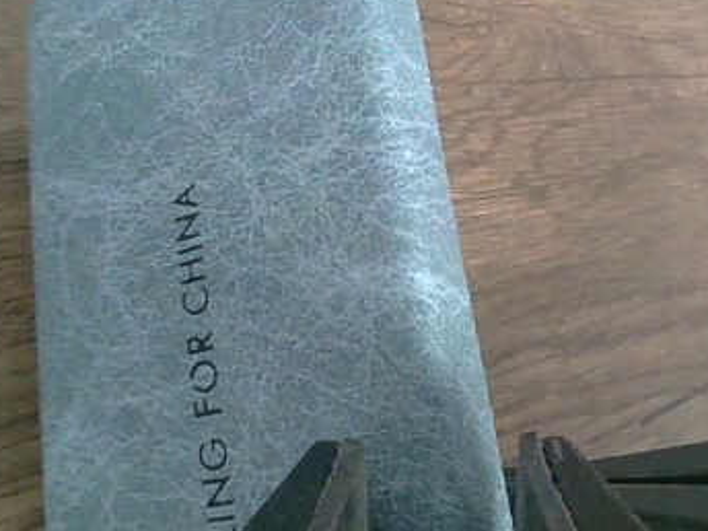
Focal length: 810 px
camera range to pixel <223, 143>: 11.1 cm.
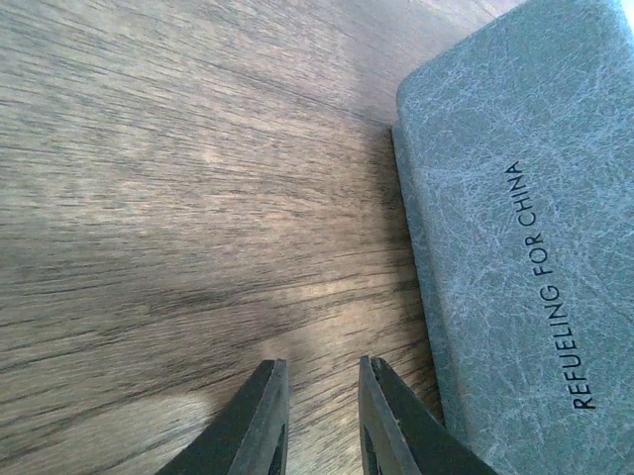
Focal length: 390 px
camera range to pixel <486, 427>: 11.0 cm.
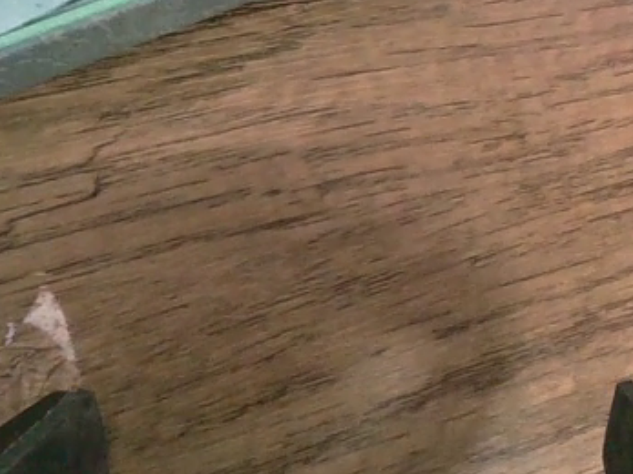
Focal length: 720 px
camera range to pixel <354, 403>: 11.2 cm.
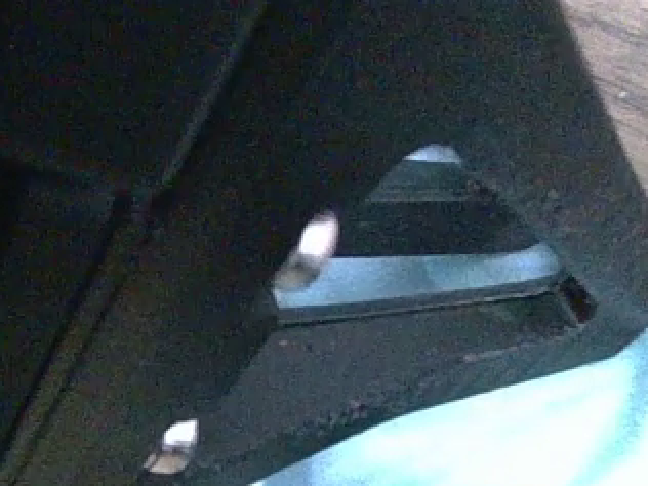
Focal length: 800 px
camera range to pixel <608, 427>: 10.1 cm.
